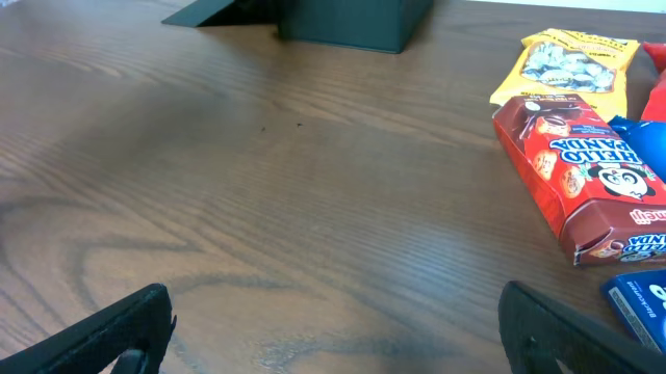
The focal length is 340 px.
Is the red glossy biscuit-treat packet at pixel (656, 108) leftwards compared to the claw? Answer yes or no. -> no
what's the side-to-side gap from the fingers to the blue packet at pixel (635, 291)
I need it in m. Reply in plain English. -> Lining my fingers up with the blue packet at pixel (635, 291) takes a sideways move of 0.172 m to the right.
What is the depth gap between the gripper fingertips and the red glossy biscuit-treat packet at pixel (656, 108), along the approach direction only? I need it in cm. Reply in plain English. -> In the gripper's forward direction, the gap from the tips to the red glossy biscuit-treat packet at pixel (656, 108) measures 22.3 cm.
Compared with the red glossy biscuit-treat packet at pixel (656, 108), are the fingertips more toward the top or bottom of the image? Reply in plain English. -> The fingertips are closer to the bottom edge than the red glossy biscuit-treat packet at pixel (656, 108).
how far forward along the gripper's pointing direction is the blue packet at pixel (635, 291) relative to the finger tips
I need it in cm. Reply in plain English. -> The fingertips would draw even with the blue packet at pixel (635, 291) after a forward move of 7.7 cm.
